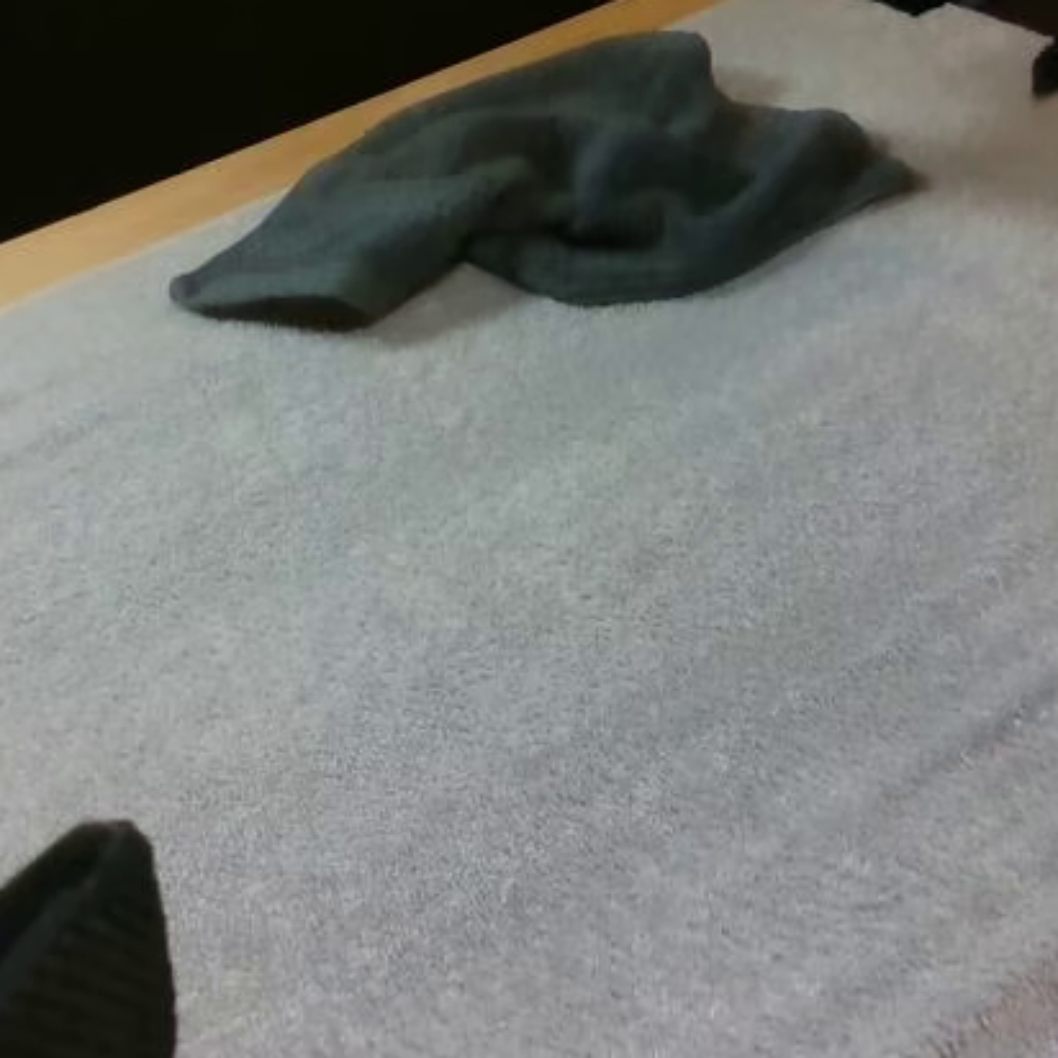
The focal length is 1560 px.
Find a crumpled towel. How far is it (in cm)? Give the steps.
Position in the image: (548, 196)
Endpoints: (256, 228), (865, 134)
Size in the image = sqrt((865 - 256)**2 + (228 - 134)**2) = 616 px
Real size ~ 27.3 cm
Depth = focal length * real size / size in the image = 1560 * 27.3 / 616 = 69.1 cm
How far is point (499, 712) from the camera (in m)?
0.48
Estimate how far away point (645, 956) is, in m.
0.42
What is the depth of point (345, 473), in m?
0.58
